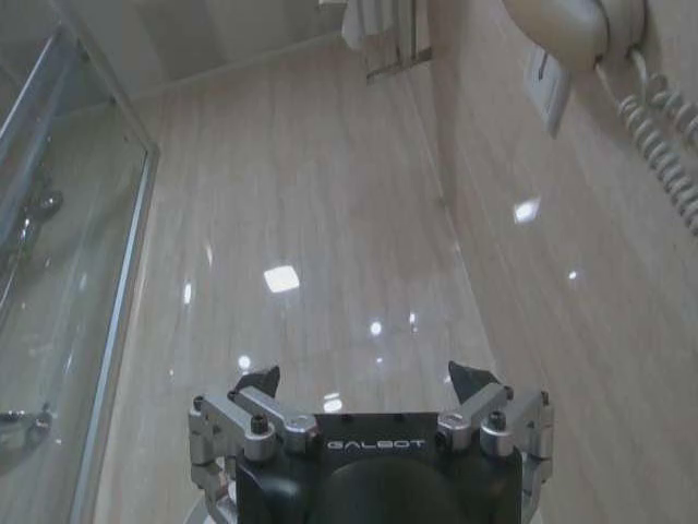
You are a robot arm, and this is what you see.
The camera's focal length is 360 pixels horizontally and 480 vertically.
Quick one: the surface at <372, 197> or the surface at <375, 295>, which is farther out from the camera?
A. the surface at <375, 295> B. the surface at <372, 197>
Answer: B
Quick one: the surface at <564, 193> or the surface at <147, 212>, which is farther out from the camera?
A. the surface at <147, 212> B. the surface at <564, 193>
Answer: A
Quick one: the surface at <135, 324> or the surface at <560, 105>, which is farther out from the camera?
A. the surface at <560, 105> B. the surface at <135, 324>
Answer: B
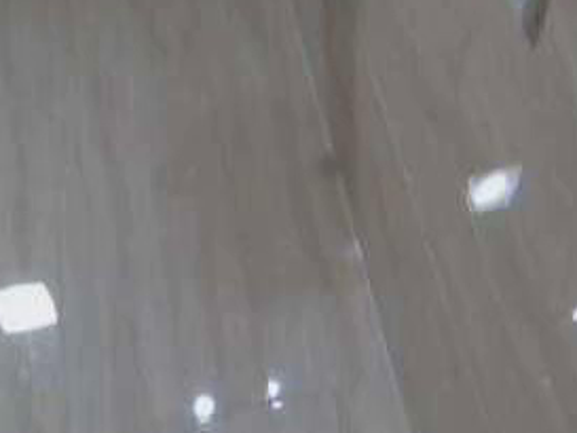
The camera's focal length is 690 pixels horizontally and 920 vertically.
Quick one: the surface at <315, 3> or the surface at <216, 364>, which is farther out from the camera?
A. the surface at <216, 364> B. the surface at <315, 3>
Answer: B
Quick one: the surface at <299, 3> or the surface at <491, 313>, which is farther out from the camera?
A. the surface at <491, 313> B. the surface at <299, 3>
Answer: B
Quick one: the surface at <518, 305> or the surface at <208, 161>, which is farther out from the camera?
A. the surface at <208, 161> B. the surface at <518, 305>
Answer: A
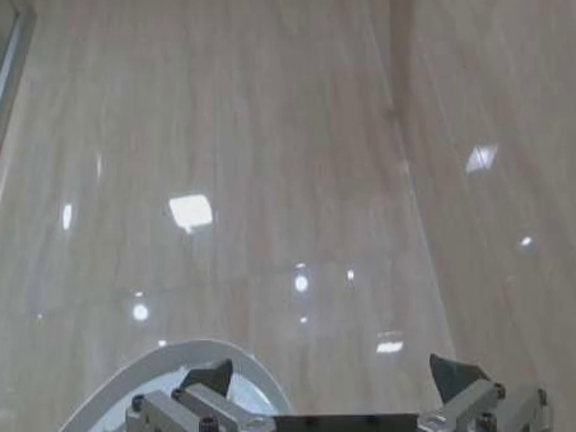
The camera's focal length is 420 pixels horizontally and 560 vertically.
Quick one: the surface at <240, 38> or the surface at <360, 145>, which is farther out from the camera?
A. the surface at <360, 145> B. the surface at <240, 38>
Answer: B
